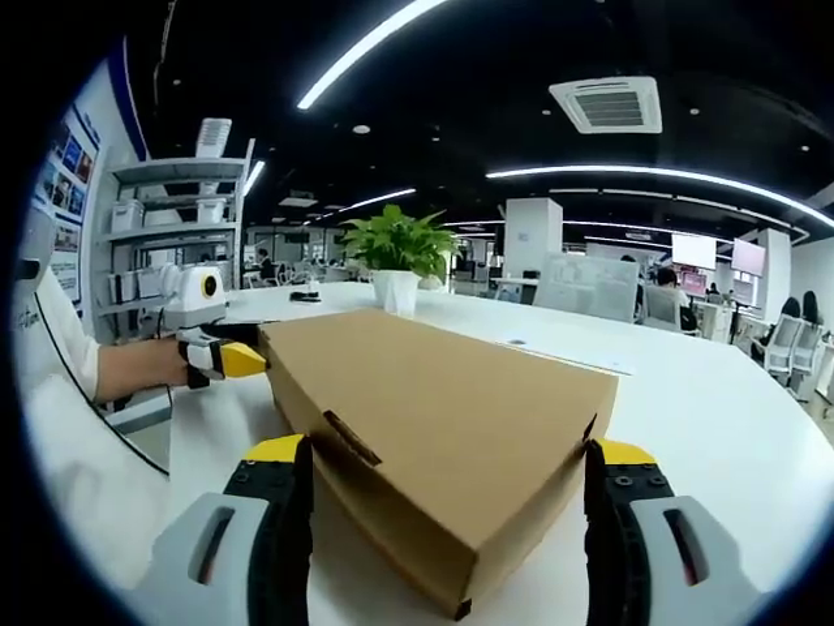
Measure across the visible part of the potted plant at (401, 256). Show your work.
Real size: about 27.7 cm
Opposite edges: (372, 271), (450, 232)
Apparent size = sqrt((450 - 372)^2 + (271 - 232)^2) = 87 px
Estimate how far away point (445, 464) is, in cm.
8.2
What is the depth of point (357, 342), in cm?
19.7
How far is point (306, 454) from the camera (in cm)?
9.5
